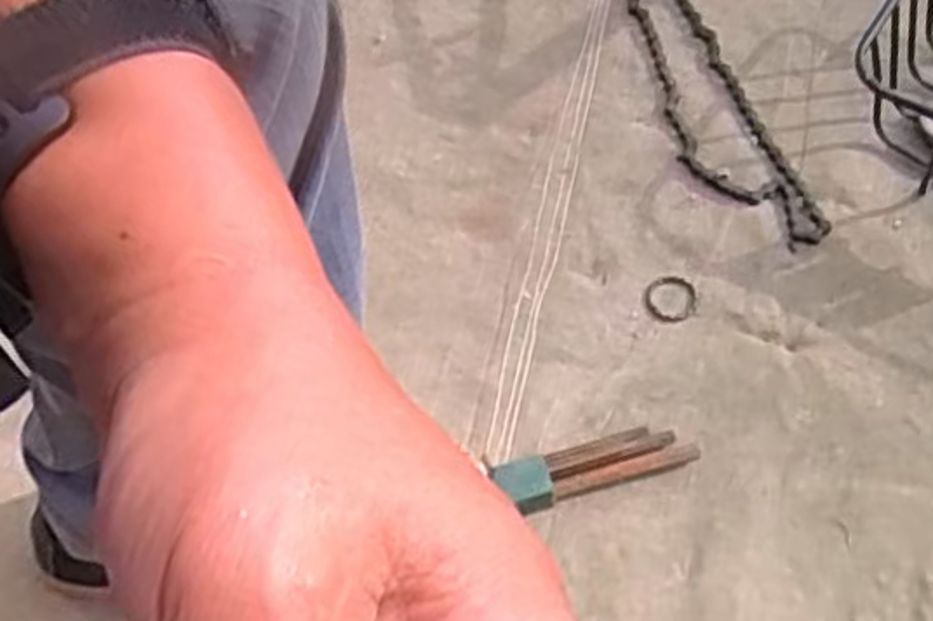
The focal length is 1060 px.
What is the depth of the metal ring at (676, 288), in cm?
76.7
